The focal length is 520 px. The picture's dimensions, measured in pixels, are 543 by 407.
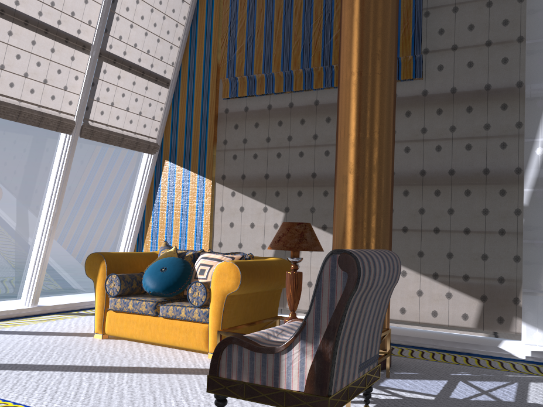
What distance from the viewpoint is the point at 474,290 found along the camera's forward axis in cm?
538

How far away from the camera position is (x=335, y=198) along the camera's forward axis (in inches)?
172

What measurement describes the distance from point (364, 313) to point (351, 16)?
2.76m

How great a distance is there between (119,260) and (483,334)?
3.82 m

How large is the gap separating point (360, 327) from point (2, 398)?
7.16 feet

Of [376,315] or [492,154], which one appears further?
[492,154]

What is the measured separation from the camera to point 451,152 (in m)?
5.61

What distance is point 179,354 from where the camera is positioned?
442 centimetres

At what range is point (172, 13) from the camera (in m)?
7.10

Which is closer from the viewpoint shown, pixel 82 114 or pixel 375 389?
pixel 375 389

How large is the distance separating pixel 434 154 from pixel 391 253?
311 cm

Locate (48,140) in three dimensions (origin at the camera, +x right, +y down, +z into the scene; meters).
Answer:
(-12.05, -3.42, 28.52)

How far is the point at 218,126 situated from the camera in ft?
23.3

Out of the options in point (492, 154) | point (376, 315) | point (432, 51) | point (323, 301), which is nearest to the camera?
point (323, 301)

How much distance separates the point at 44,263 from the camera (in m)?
6.30

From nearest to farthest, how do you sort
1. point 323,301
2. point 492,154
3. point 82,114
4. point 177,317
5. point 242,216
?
point 323,301, point 177,317, point 492,154, point 82,114, point 242,216

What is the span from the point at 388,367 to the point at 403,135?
2897 mm

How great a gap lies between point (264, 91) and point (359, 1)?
255cm

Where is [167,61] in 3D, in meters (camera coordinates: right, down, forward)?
(-1.44, -1.96, 7.24)

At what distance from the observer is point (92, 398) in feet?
10.4

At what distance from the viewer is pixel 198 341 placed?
4.39 metres

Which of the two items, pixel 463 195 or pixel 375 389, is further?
pixel 463 195

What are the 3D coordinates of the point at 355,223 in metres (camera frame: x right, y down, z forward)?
(0.68, 0.16, 4.17)
